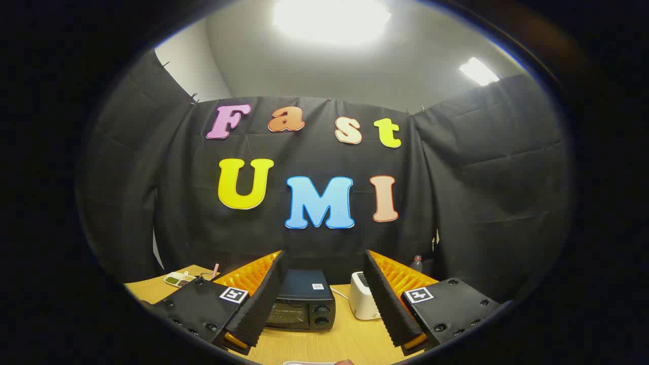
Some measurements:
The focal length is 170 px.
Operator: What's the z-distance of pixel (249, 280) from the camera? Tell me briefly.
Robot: The camera sees pixel (249, 280) at a depth of 85 millimeters.
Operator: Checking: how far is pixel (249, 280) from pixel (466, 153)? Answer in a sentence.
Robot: A string stretched from pixel (249, 280) to pixel (466, 153) would measure 1078 millimeters.
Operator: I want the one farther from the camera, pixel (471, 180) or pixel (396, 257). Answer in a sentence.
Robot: Ranking pixel (471, 180) and pixel (396, 257) by depth, the farther comes out as pixel (396, 257).
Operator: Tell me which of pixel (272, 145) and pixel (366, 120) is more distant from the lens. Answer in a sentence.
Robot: In this photo, of pixel (272, 145) and pixel (366, 120), the more distant one is pixel (366, 120).
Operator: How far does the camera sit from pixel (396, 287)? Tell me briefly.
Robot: Pixel (396, 287) appears at a camera distance of 80 millimeters.
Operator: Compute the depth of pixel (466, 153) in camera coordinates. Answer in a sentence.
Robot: The distance between the camera and pixel (466, 153) comes out to 688 millimeters.
